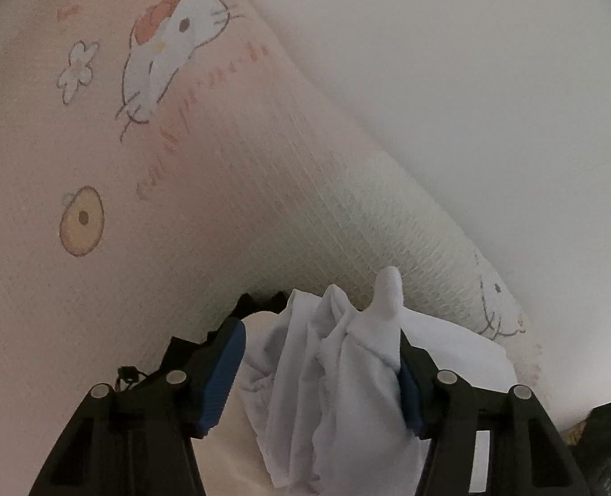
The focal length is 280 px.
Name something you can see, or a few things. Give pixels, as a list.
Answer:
- white wall (471, 79)
- crumpled white garment (327, 375)

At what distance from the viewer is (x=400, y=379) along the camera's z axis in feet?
0.277

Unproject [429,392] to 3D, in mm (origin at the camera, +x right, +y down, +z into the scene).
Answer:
(39, 45, 72)

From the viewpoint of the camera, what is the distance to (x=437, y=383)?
7.2 centimetres

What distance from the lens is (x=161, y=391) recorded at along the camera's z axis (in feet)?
0.216

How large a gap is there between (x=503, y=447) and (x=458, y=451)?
23 mm

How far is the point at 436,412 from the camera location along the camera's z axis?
0.064 metres

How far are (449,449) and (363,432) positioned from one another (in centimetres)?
3.6

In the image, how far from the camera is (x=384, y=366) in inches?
3.44

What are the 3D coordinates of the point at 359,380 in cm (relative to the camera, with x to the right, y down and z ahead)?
(1.9, 4.6, 8.7)

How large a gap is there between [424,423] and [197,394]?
0.067 meters

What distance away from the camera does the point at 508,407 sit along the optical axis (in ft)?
0.190

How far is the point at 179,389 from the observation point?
0.223ft

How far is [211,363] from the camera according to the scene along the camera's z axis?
8.2 cm
